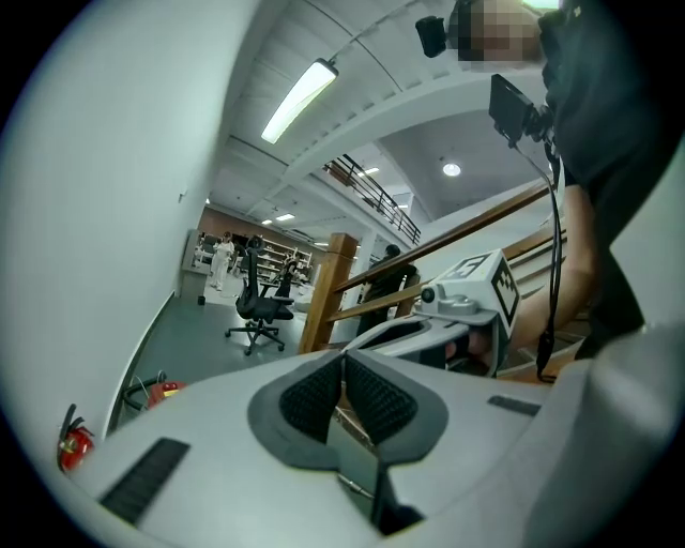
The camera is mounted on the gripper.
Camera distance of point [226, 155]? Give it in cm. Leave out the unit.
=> 223.3
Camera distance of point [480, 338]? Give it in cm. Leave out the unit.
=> 11.3
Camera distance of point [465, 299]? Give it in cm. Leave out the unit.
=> 13.0
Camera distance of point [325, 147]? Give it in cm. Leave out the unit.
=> 156.5
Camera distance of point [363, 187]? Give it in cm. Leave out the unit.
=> 360.5
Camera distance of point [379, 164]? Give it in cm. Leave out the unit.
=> 368.5
